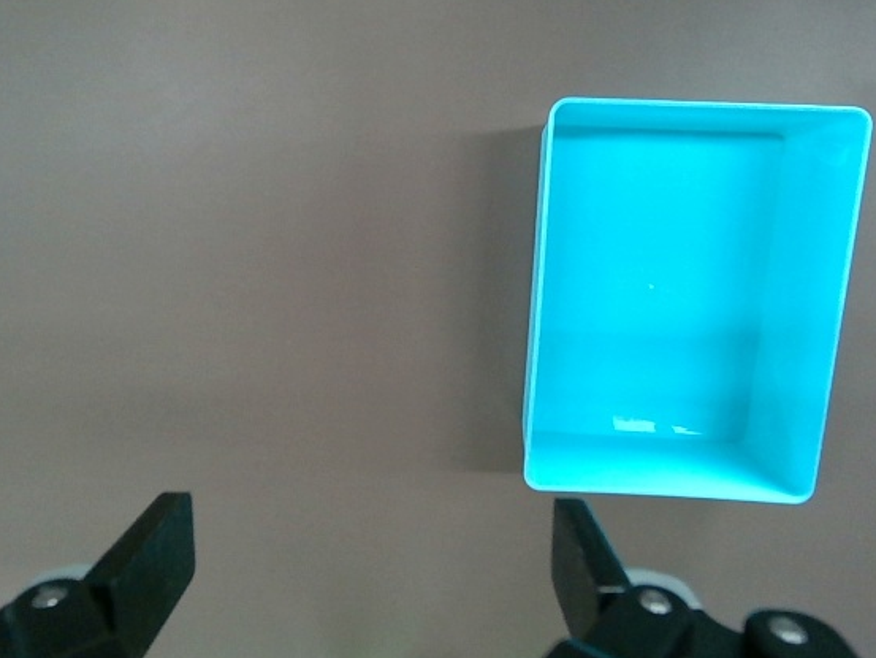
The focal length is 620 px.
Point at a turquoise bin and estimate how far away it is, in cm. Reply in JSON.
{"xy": [811, 298], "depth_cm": 51.4}
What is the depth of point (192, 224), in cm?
59.3
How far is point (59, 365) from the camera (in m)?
0.625
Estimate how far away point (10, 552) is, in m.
0.666
